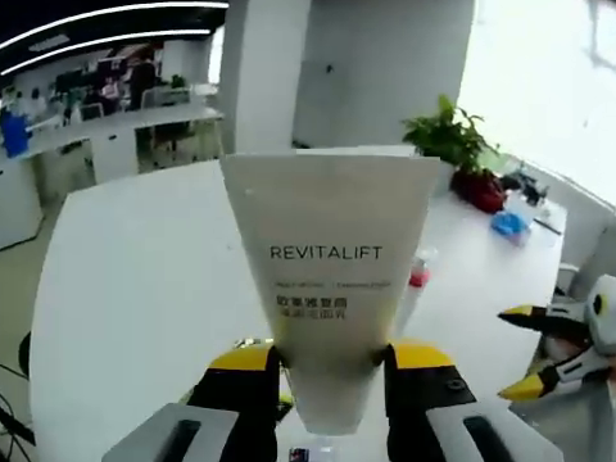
The spot at column 238, row 93 lies at roughly 2.34 m from the camera.
The camera is separated from the spot at column 315, row 134 by 3.36 m.
The white tube marked REVITALIFT at column 327, row 271 appears at a camera distance of 0.08 m.
